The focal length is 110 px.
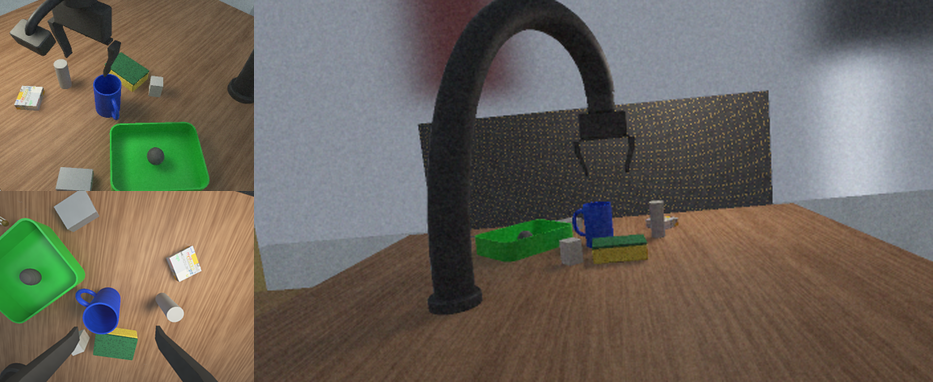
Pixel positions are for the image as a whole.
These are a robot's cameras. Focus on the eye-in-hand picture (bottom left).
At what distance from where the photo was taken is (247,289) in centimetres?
30.2

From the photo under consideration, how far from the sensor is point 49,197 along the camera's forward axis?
236 mm

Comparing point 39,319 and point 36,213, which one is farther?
point 39,319

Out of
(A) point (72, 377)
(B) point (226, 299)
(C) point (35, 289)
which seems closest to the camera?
(C) point (35, 289)

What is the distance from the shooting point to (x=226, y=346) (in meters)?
0.354

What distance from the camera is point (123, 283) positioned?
0.954ft

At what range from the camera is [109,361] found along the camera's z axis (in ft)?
1.188

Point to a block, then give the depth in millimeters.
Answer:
[81,342], 294 millimeters

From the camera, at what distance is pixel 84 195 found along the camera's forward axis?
0.212 metres

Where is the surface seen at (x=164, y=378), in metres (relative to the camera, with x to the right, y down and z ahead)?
(0.134, 0.326, 0.388)

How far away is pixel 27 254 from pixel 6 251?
0.042 metres

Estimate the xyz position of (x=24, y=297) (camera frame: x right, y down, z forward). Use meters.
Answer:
(-0.274, 0.030, 0.294)

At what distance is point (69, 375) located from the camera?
0.376m

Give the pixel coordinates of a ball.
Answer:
(30, 276)

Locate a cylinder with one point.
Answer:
(169, 307)

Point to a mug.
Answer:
(101, 313)

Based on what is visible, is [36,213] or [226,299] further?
[226,299]

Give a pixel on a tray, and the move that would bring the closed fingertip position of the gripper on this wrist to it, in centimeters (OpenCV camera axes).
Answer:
(40, 257), offset (-19.8, -12.9, 12.8)

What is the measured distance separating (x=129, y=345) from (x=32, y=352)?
0.312 metres

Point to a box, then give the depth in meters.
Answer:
[184, 263], 0.257 meters

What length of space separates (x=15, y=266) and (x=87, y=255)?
179mm

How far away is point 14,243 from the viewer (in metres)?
0.249

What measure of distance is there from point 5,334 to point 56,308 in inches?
7.33
